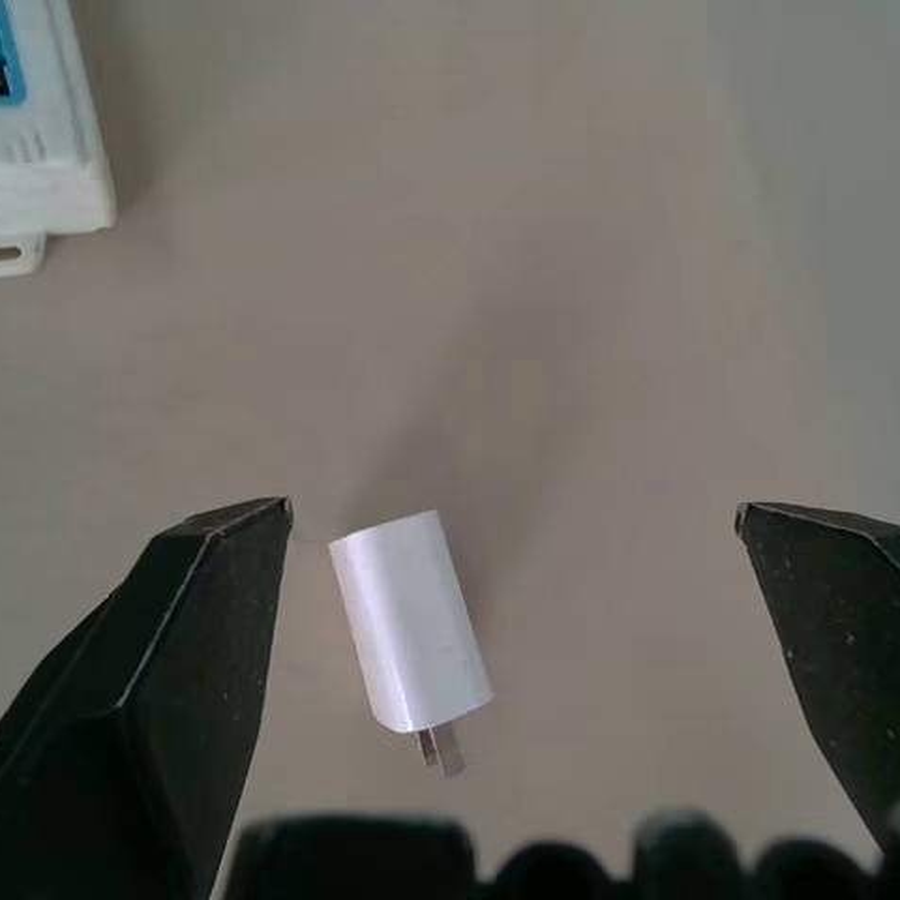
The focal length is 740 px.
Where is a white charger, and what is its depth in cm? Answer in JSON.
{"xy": [413, 617], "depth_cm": 18.8}
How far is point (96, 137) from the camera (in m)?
0.176
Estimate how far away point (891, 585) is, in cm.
7.2
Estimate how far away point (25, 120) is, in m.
0.166
